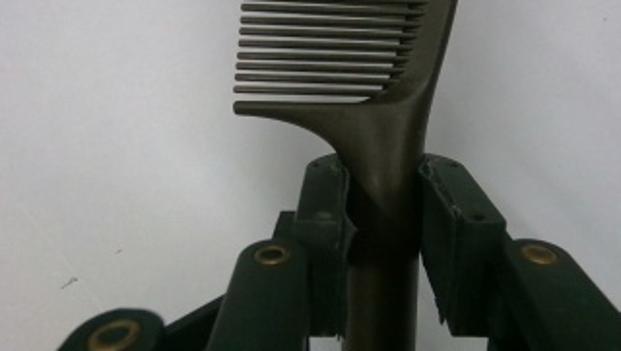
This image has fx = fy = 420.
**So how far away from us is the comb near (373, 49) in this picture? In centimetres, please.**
7.5 centimetres

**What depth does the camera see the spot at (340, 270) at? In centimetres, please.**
6.9 centimetres

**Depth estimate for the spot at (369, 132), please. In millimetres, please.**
75 millimetres

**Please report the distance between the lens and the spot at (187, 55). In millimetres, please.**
161 millimetres

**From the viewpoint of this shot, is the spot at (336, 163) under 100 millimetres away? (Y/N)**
Y

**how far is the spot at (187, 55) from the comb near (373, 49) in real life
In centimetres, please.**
10.6 centimetres

